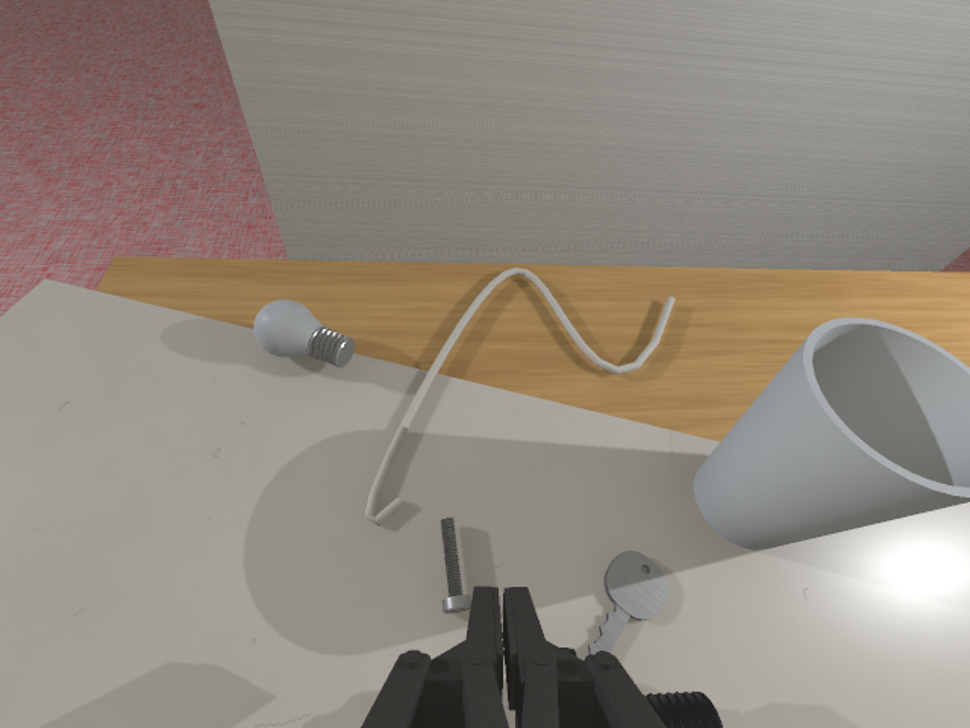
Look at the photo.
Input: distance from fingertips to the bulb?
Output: Approx. 157 mm
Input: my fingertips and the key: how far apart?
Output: Approx. 76 mm
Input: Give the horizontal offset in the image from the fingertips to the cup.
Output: Right by 103 mm
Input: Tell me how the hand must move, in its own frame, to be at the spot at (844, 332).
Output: Right by 127 mm / up by 86 mm / forward by 29 mm
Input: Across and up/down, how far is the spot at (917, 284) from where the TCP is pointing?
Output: Right by 326 mm / up by 119 mm
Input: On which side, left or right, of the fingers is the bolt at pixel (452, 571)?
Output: Left
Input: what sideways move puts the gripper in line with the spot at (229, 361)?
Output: Left by 137 mm
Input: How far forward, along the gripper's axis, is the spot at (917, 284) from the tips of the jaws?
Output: Approx. 209 mm
